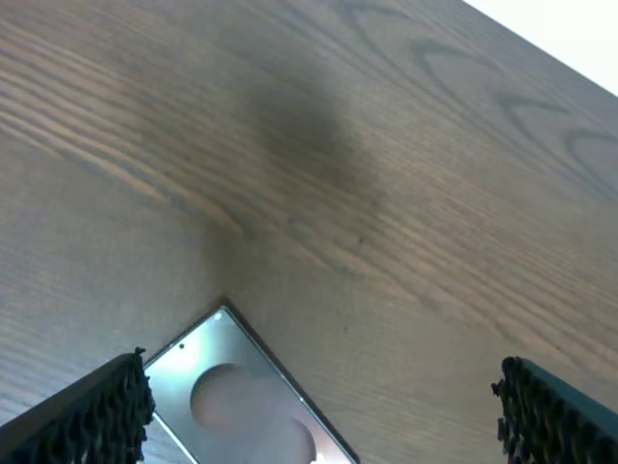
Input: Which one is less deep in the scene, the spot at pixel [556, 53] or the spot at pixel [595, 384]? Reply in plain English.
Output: The spot at pixel [595, 384].
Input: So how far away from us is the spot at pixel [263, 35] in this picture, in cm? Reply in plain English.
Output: 37.9 centimetres.
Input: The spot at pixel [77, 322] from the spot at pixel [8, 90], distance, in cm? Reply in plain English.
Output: Close to 17.2 centimetres.
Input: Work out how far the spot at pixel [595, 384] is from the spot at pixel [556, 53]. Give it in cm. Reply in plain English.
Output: Just about 38.1 centimetres.
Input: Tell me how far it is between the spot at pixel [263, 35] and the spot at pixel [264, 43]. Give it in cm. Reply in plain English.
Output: Approximately 0.8 centimetres.
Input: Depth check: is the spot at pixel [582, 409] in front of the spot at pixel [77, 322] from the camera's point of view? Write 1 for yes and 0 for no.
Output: 1
